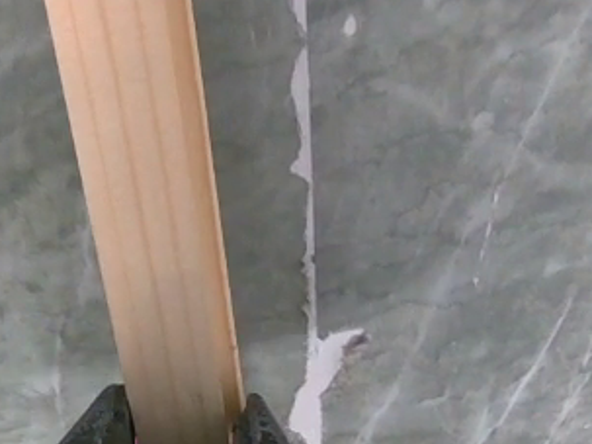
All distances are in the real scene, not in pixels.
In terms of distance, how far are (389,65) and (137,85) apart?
5.4cm

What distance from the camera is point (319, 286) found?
16.5cm

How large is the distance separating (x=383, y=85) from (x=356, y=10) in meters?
0.014

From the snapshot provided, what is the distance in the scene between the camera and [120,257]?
0.119 metres

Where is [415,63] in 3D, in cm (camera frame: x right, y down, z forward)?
(2.0, -2.7, 15.2)

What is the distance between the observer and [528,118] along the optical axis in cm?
16.2

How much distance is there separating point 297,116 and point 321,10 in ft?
0.059

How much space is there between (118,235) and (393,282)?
68 mm

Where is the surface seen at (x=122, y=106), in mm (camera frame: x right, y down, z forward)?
(-23, -15, 113)

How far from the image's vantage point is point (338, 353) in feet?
0.565

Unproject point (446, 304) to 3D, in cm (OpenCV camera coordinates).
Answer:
(3.0, 1.7, 17.4)

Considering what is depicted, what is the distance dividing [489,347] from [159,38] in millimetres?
105

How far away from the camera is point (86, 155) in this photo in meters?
0.115

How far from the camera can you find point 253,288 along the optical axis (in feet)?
0.529

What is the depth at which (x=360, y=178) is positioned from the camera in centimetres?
15.8

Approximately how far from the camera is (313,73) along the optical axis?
0.147m

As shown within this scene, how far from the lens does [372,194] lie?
160mm

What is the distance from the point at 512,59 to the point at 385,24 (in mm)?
25
